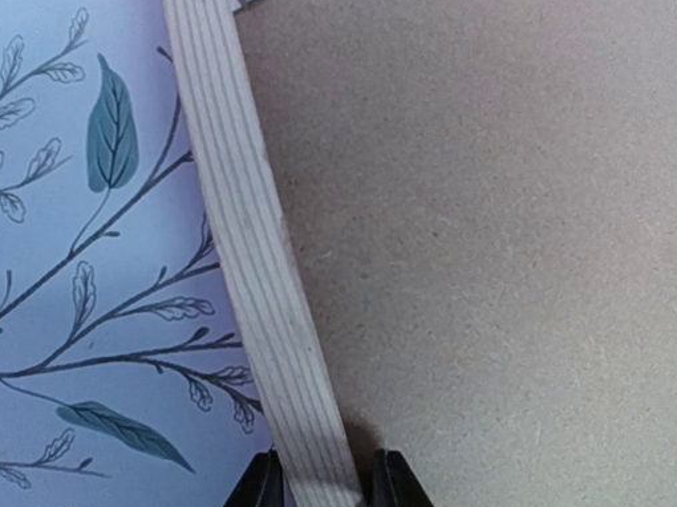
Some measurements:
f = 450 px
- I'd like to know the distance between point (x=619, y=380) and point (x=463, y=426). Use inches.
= 2.1
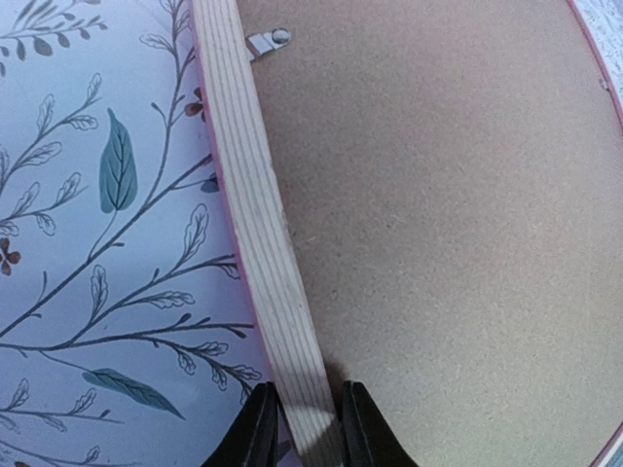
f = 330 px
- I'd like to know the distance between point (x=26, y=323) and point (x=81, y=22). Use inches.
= 4.4
